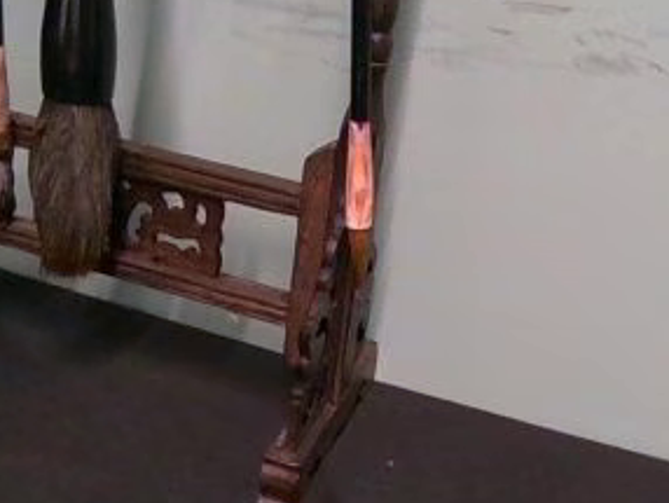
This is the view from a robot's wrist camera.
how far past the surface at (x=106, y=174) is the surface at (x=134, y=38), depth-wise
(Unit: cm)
Depth difference is 6.1 centimetres.

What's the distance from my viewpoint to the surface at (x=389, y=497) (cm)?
Estimated at 34.7 centimetres.

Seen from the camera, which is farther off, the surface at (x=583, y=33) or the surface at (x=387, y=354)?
The surface at (x=387, y=354) is further away.

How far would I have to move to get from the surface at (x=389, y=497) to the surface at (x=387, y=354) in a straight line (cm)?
They're about 7.9 centimetres apart.

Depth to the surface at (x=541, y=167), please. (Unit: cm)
The surface at (x=541, y=167) sits about 35.5 centimetres away.

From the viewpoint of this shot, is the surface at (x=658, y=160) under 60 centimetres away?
Yes

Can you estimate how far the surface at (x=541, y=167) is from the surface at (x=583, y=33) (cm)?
Somewhere around 5.4 centimetres.

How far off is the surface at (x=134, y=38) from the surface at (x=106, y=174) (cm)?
roughly 8.8 centimetres

